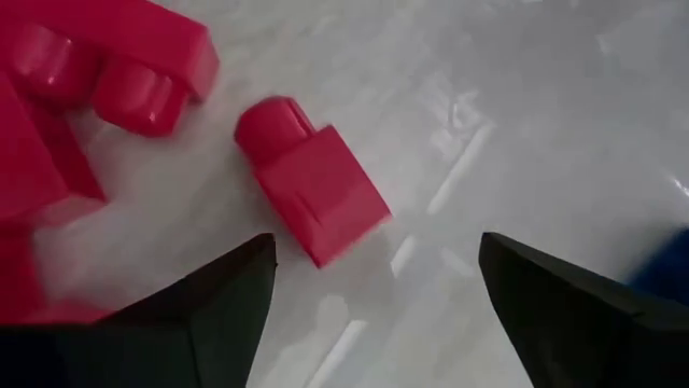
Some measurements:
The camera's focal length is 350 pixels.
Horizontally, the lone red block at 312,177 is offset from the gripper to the left.
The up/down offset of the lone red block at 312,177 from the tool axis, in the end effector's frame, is 2.1 centimeters up.
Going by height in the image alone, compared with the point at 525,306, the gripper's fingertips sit higher.
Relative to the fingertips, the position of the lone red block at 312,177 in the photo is higher.
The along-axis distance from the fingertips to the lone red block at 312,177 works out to 1.4 centimeters.
